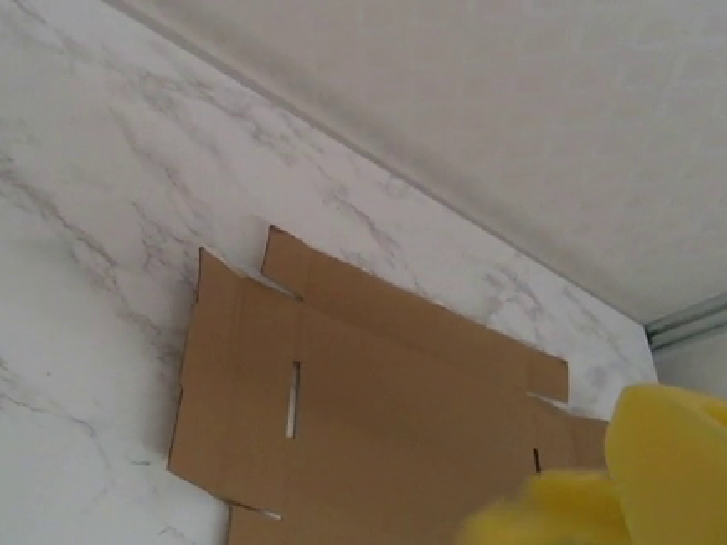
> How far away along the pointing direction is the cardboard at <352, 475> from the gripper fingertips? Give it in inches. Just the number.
9.8
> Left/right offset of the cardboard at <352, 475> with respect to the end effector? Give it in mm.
51 to the right
